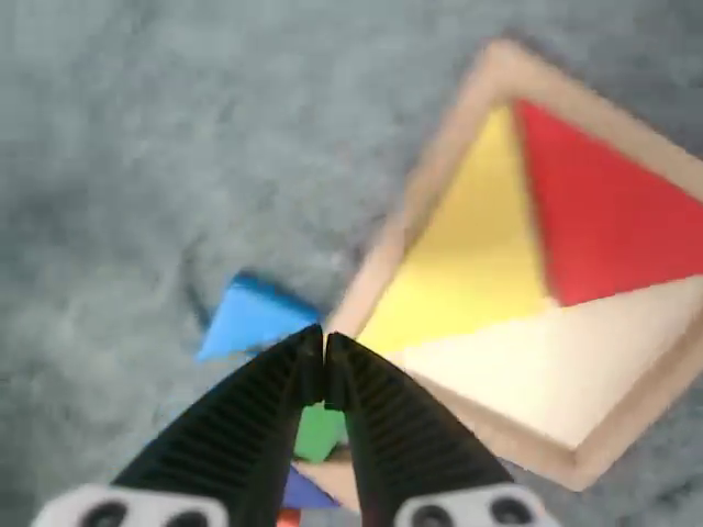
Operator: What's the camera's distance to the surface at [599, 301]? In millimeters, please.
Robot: 169 mm
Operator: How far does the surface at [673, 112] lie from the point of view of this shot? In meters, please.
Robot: 0.147 m
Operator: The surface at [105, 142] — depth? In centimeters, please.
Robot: 15.8 cm
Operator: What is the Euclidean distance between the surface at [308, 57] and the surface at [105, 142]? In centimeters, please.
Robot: 6.9 cm
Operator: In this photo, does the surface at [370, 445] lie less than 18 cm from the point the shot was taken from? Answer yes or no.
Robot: yes
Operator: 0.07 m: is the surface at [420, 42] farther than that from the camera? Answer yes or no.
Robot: yes
